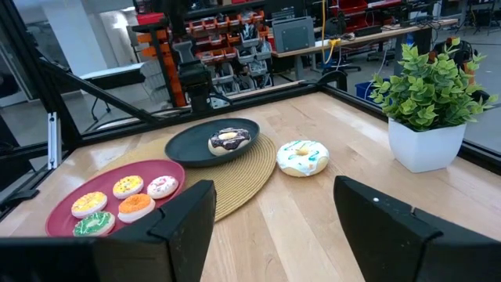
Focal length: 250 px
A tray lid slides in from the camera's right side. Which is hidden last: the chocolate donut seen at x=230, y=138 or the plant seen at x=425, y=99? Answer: the chocolate donut
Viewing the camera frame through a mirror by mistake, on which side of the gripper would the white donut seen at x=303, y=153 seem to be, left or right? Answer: left
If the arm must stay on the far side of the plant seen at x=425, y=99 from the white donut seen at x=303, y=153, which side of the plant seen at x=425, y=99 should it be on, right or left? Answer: right
